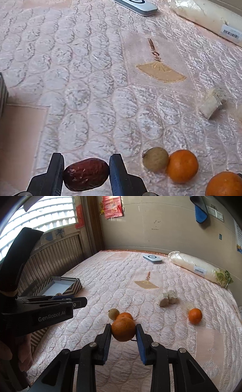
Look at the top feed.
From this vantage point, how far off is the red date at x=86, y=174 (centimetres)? 10.5 cm
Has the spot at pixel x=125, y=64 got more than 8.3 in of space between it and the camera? yes
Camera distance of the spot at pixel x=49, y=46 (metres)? 0.266 m
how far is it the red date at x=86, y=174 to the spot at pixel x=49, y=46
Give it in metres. 0.215 m
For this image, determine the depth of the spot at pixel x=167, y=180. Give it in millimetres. 180 mm
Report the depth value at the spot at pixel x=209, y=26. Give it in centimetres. 40.3 cm
